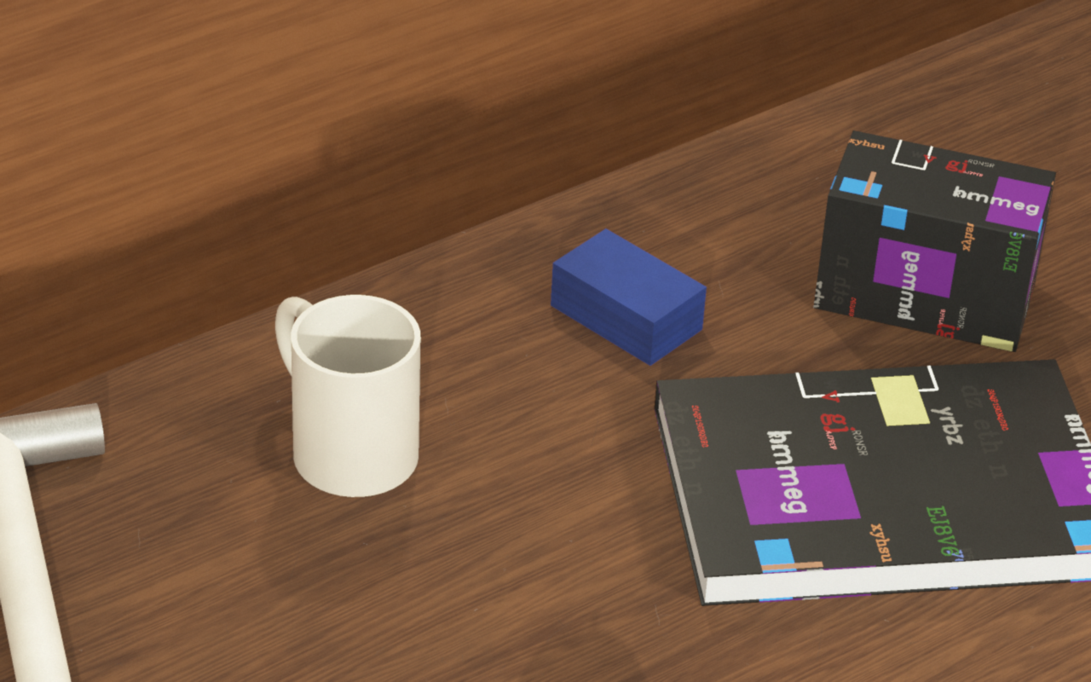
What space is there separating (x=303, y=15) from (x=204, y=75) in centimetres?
7.7

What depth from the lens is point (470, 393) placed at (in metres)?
1.556

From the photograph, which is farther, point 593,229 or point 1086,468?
point 593,229

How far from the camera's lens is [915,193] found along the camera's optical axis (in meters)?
1.577

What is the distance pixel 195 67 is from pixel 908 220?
0.502 meters

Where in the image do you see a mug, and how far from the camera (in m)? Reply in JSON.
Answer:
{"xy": [352, 411], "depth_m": 1.451}

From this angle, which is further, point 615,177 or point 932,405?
point 615,177

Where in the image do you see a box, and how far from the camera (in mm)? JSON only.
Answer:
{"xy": [933, 239], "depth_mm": 1570}

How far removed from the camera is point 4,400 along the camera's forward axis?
74.04 inches

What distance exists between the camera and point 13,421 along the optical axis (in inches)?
58.42

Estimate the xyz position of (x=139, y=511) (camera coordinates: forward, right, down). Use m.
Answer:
(1.474, -0.209, 0.088)

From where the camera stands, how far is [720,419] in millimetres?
1516

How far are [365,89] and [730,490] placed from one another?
554 millimetres

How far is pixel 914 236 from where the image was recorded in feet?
5.160

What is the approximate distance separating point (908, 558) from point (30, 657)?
1.432ft

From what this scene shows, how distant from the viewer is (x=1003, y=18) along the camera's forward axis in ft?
6.119

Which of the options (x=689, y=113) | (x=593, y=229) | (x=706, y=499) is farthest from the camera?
(x=689, y=113)

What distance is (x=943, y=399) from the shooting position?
5.040ft

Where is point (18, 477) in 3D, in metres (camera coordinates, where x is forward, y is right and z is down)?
(1.456, -0.268, 0.070)
